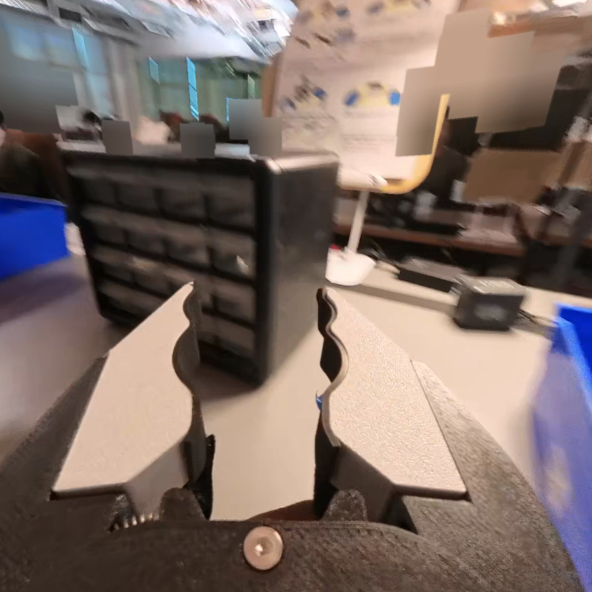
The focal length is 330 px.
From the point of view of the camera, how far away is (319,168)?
1.064 ft

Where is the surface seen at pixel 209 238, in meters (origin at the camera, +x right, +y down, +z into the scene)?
(-0.083, -0.053, 0.305)

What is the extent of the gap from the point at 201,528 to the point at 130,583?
0.011 metres

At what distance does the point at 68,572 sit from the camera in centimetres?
4.1

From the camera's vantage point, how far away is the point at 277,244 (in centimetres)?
28.1

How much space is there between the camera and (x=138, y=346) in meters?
0.092

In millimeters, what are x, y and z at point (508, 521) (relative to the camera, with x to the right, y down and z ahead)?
(37, 40, 60)

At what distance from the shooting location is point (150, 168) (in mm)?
300

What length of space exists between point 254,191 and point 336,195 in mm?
151

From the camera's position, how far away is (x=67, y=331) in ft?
1.319

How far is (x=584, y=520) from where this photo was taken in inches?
7.20

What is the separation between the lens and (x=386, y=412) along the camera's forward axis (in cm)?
7.9

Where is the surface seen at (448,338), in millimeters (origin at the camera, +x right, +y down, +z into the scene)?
(199, 58, 460)

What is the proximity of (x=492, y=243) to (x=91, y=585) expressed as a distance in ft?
6.041

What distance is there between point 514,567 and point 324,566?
3.2 centimetres

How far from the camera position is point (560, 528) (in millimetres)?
214

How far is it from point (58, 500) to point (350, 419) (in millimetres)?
60
